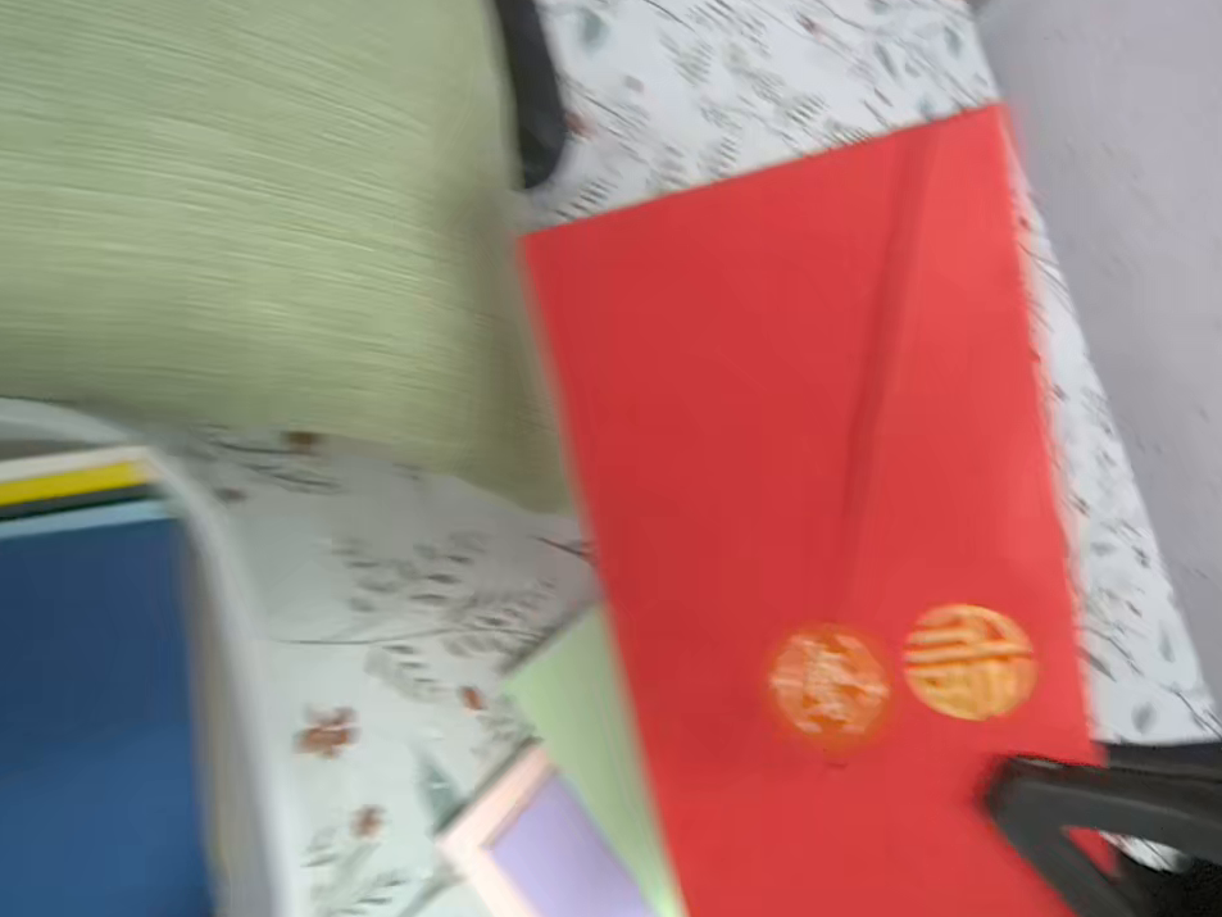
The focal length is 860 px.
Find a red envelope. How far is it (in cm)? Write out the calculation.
Pixel: (782, 322)
Endpoints: (617, 640), (1067, 558)
Apparent span = sqrt((1067 - 617)**2 + (640 - 558)**2) = 457 px
True span ~ 9.7 cm
Distance from the camera = focal length * true span / apparent span = 860 * 9.7 / 457 = 18.3 cm
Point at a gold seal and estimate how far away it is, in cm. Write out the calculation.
Pixel: (971, 658)
Endpoints: (905, 662), (1035, 662)
Apparent span = 1035 - 905 = 130 px
True span ~ 2.6 cm
Distance from the camera = focal length * true span / apparent span = 860 * 2.6 / 130 = 17.2 cm
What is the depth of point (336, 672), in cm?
27.3
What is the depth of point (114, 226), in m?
0.18
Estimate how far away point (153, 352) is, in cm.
18.9
